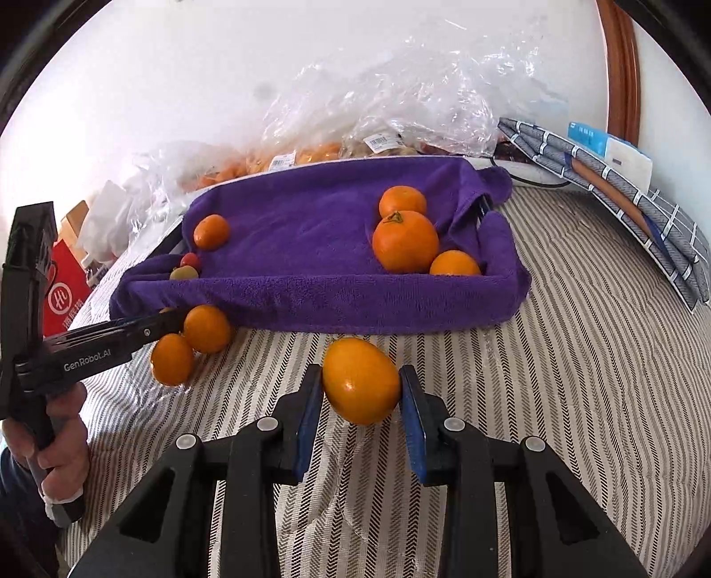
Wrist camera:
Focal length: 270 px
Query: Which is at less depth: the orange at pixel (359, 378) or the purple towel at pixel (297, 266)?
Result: the orange
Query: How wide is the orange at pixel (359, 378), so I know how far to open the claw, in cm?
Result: around 3.7cm
